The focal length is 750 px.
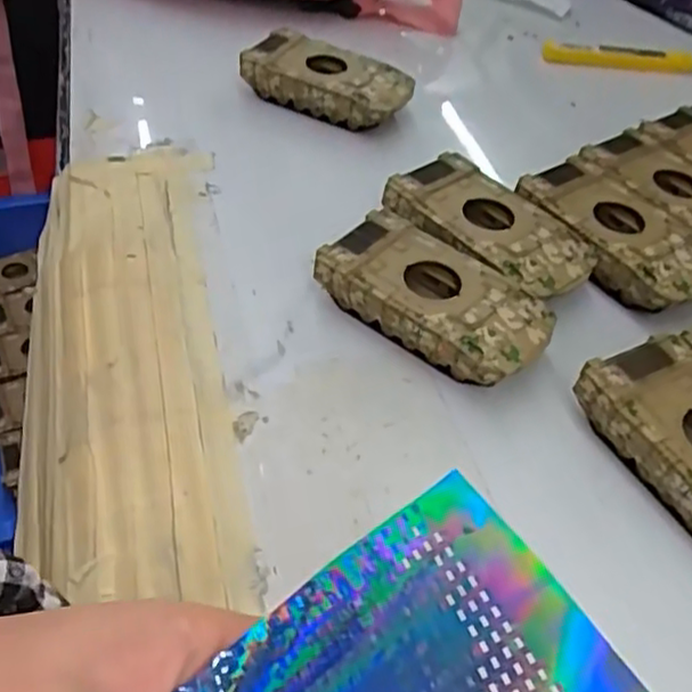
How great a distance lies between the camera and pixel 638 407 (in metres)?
0.279

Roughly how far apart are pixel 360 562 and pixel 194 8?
48.1cm

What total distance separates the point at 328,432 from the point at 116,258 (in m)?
0.125

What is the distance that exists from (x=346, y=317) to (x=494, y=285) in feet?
0.212

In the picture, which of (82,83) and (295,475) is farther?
(82,83)

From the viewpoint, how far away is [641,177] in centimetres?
38.8

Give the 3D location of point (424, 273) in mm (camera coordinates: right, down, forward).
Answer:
(34, -32, 327)

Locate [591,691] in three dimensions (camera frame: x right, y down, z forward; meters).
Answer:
(0.042, 0.060, 0.132)

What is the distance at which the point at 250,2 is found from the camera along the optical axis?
0.516 meters

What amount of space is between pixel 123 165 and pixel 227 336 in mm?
130

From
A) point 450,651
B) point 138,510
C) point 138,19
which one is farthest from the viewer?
point 138,19

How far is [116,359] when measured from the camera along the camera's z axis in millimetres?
285

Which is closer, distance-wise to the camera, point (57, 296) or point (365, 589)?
point (365, 589)

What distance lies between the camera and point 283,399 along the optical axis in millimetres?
296

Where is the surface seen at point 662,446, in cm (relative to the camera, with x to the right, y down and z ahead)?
(11.1, 3.5, 27.0)

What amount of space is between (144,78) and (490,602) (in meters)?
0.530

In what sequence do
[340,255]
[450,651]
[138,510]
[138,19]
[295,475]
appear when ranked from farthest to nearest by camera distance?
[138,19], [340,255], [295,475], [138,510], [450,651]

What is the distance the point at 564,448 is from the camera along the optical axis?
29.3 cm

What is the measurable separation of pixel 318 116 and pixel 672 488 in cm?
27.6

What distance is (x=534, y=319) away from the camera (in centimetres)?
31.0

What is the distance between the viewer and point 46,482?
0.847 feet

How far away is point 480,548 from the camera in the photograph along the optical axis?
16.0 centimetres
